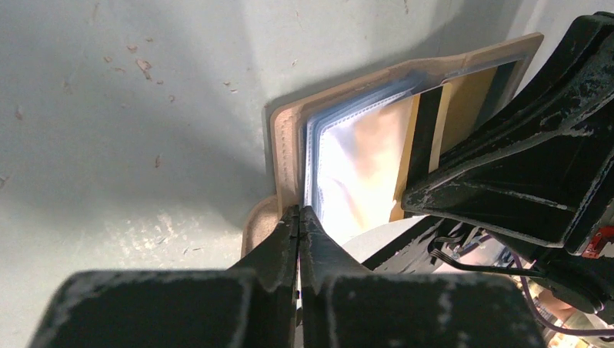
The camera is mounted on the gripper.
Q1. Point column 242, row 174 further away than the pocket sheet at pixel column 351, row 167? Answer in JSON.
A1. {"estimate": false}

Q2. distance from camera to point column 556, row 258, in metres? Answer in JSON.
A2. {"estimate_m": 0.311}

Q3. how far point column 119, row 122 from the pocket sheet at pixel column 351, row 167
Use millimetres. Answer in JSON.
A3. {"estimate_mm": 99}

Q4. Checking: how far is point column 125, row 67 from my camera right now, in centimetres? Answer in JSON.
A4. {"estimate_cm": 8.0}

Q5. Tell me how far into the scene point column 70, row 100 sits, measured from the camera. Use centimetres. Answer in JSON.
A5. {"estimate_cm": 7.7}

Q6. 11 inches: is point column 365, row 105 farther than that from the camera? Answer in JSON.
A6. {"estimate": false}

